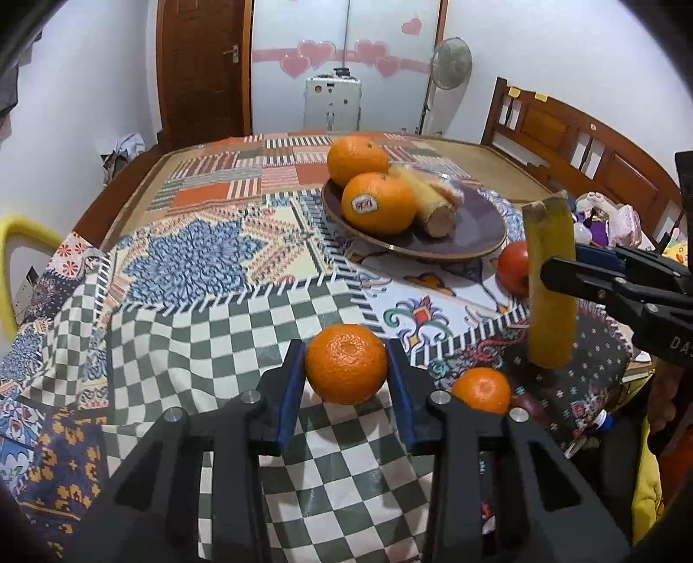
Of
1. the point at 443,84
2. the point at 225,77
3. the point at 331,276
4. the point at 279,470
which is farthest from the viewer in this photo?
the point at 225,77

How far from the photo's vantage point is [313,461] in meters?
0.108

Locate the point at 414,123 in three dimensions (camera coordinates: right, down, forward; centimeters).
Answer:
(58.9, -136.1, 199.5)

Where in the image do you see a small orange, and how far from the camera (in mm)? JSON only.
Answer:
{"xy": [345, 365], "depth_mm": 101}

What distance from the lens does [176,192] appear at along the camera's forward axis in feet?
2.219

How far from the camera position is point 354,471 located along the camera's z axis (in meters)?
0.105

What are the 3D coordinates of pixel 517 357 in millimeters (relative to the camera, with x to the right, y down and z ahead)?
(121, 56, 155)

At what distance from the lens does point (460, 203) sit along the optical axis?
0.247 meters

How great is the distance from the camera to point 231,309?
0.175 m

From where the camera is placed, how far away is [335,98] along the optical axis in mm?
1412

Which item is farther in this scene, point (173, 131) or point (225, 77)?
point (173, 131)

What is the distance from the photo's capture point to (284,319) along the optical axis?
0.173 metres

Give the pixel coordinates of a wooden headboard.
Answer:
(585, 143)

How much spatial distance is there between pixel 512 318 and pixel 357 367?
15.1 cm

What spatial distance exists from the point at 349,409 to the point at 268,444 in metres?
0.075

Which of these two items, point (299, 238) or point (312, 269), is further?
point (299, 238)

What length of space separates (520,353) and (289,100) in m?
2.122

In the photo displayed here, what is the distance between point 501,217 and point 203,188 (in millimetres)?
775

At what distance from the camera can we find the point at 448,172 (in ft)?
3.033
